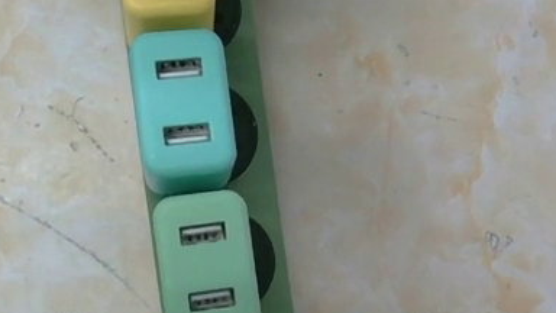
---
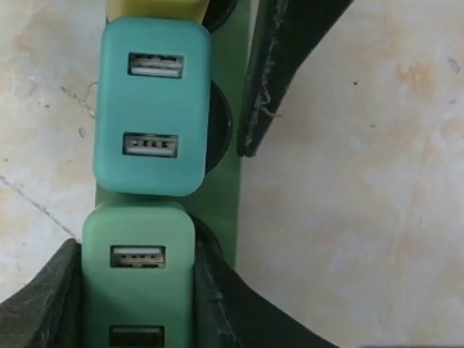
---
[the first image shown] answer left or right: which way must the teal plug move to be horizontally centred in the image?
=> Right
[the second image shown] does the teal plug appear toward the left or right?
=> Left
